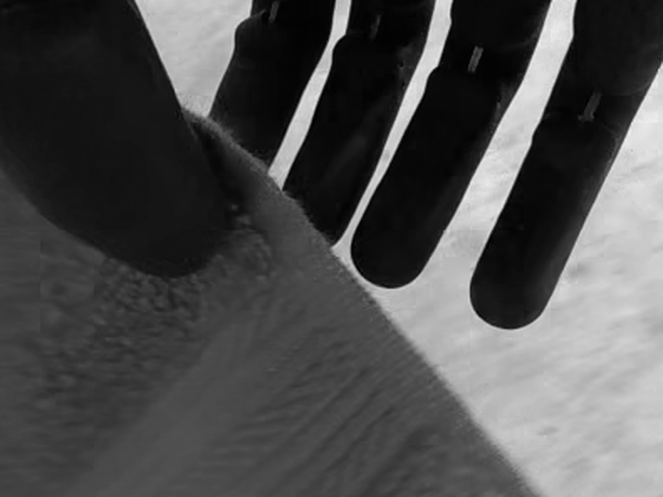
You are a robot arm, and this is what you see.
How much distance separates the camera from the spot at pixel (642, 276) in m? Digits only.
0.535
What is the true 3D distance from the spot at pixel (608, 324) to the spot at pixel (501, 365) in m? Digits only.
0.091
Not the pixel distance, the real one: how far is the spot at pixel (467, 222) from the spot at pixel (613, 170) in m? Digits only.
0.129
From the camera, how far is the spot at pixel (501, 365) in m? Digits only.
0.517
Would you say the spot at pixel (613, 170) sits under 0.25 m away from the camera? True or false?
false
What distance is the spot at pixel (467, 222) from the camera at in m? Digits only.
0.549
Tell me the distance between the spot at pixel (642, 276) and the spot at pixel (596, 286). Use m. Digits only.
0.037
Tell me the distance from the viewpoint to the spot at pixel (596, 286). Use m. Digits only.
0.533
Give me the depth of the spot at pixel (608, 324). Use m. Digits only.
0.525
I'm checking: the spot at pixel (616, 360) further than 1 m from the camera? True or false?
false
